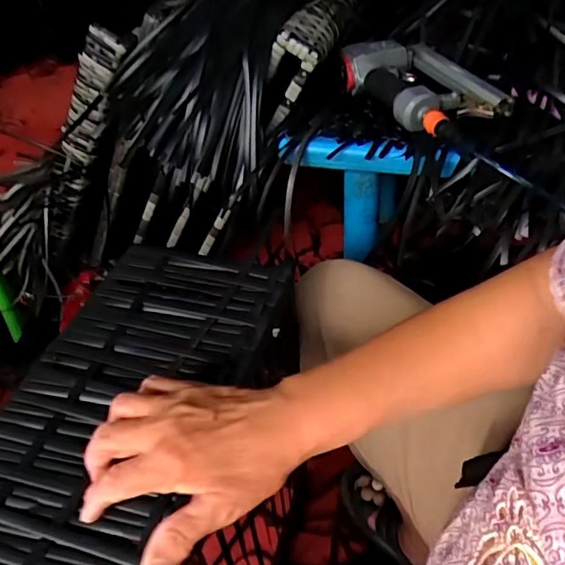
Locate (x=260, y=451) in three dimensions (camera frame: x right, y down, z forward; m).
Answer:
(-0.014, 0.108, 0.323)

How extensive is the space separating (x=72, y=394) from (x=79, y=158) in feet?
2.228

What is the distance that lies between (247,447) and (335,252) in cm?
102.7

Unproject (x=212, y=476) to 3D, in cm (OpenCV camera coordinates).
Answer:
(-4.3, 12.0, 31.4)

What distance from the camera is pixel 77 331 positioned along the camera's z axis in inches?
18.56

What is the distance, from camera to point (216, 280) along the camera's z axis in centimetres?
51.2

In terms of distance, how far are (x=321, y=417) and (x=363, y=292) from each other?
241 mm

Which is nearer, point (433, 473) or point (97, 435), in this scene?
point (97, 435)

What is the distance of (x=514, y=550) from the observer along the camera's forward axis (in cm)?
25.9

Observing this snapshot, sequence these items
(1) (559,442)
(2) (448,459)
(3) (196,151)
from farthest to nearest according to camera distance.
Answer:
(3) (196,151) → (2) (448,459) → (1) (559,442)

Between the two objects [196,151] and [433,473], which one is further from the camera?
[196,151]

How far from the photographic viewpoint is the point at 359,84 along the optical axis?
75.2 cm

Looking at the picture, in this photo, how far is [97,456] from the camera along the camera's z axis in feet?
1.125

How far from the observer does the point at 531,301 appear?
347 millimetres

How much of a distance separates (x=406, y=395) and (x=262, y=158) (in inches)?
18.25

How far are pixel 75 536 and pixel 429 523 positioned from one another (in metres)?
0.328

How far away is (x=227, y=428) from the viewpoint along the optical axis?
32.9cm

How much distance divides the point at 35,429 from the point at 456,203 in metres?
0.523

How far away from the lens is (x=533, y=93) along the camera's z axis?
645 mm

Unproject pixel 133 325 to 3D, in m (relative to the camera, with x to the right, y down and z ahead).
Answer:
(-0.140, 0.040, 0.477)

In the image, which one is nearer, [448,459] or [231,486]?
[231,486]

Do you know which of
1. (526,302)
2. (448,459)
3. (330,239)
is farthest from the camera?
(330,239)

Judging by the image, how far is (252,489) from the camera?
12.42 inches
